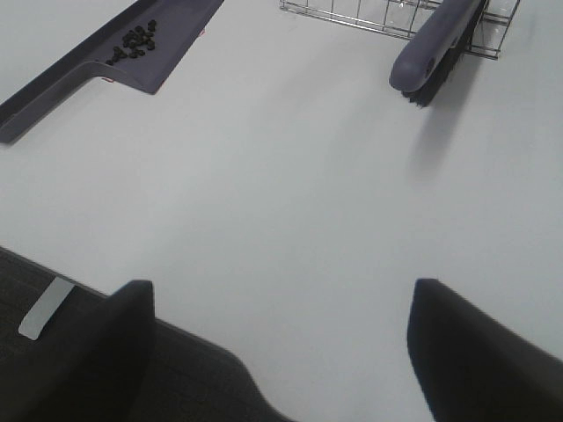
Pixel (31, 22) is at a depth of 24.5 inches.
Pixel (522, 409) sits 2.5 inches from the camera.
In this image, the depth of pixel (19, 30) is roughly 24.1 inches.
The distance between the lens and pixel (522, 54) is 22.3 inches.
